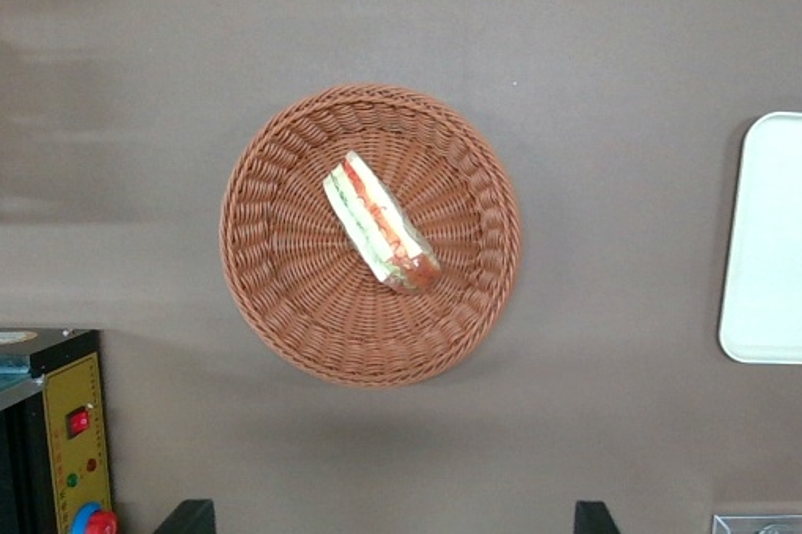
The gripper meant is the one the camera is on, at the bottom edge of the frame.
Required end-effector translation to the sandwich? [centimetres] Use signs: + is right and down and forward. (-4, -7, 39)
